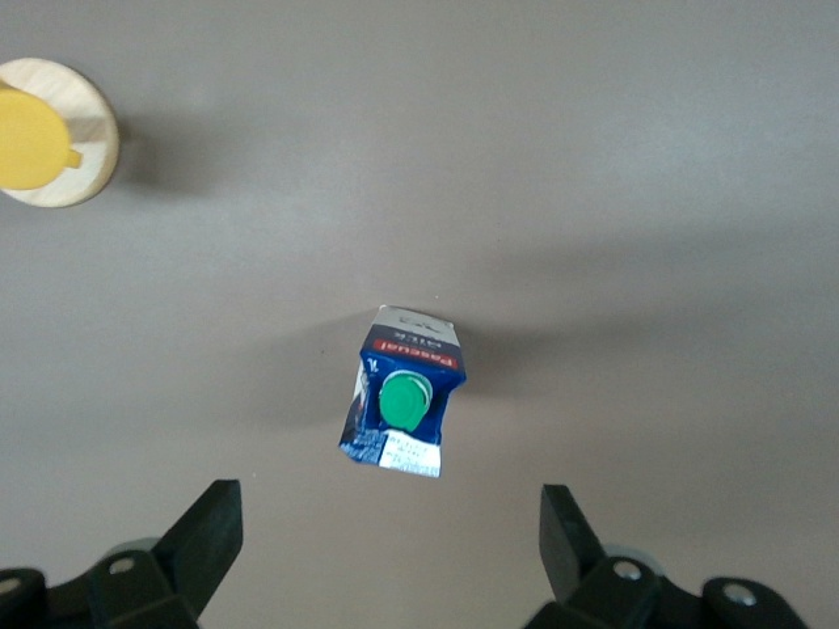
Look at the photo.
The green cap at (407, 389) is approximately 0.032 m in width.
